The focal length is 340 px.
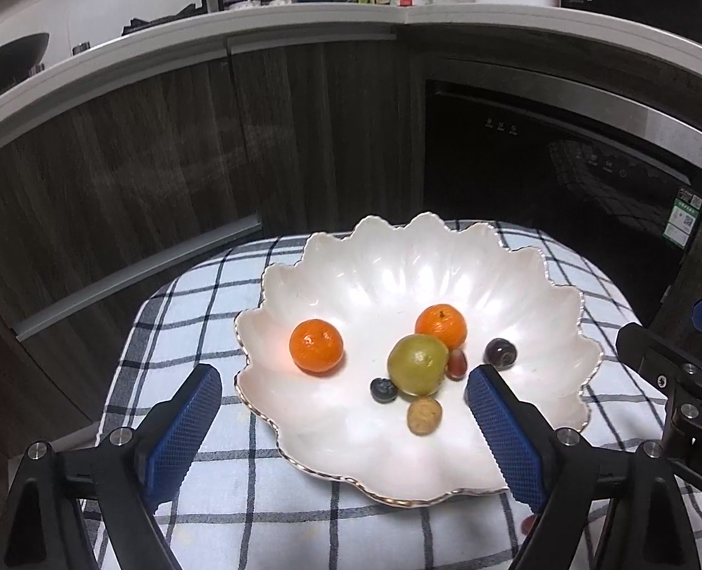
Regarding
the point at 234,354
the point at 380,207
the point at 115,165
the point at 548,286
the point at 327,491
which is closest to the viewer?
the point at 327,491

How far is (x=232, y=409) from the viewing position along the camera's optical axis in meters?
0.261

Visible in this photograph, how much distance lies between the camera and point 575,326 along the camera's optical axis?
0.764 ft

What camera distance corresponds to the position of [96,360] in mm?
555

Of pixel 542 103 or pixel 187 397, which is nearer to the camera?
pixel 187 397

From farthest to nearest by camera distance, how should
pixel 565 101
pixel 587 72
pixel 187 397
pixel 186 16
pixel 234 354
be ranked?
pixel 186 16, pixel 565 101, pixel 587 72, pixel 234 354, pixel 187 397

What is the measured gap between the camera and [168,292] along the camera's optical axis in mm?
381

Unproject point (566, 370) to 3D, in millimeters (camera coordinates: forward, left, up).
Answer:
(222, -172, -68)

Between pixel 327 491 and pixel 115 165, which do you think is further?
pixel 115 165

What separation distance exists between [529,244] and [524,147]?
0.225 meters

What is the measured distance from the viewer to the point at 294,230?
27.71 inches

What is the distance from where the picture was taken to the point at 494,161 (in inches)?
22.98

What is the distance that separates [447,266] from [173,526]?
1.144ft

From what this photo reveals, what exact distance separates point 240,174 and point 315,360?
43.4cm

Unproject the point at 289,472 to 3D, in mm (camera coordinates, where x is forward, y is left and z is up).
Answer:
(220, 45, -140)

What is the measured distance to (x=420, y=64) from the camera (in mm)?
603

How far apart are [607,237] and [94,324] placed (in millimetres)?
951

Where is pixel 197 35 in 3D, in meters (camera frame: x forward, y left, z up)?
(0.367, 0.231, 0.377)

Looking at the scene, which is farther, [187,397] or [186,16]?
[186,16]

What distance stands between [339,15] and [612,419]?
0.697 metres

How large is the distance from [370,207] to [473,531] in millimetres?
709

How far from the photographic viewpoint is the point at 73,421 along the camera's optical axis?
0.572m

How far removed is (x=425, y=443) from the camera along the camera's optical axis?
0.227 m
